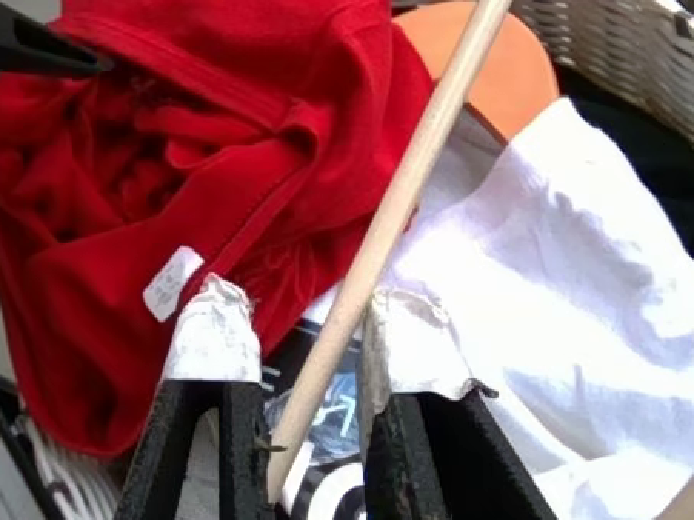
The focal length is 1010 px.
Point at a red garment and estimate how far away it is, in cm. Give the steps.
Location: (216, 151)
Endpoints: (83, 78), (308, 304)
Size in pixels = sqrt((308 - 83)^2 + (304 - 78)^2) = 319 px
Actual size ≈ 13.1 cm
Distance = focal length * actual size / size in pixels = 1010 * 13.1 / 319 = 41.5 cm
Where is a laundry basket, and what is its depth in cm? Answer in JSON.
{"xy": [613, 25], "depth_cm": 44.2}
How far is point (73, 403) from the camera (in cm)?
44.8
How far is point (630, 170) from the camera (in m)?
0.410
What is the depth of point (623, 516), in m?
0.351
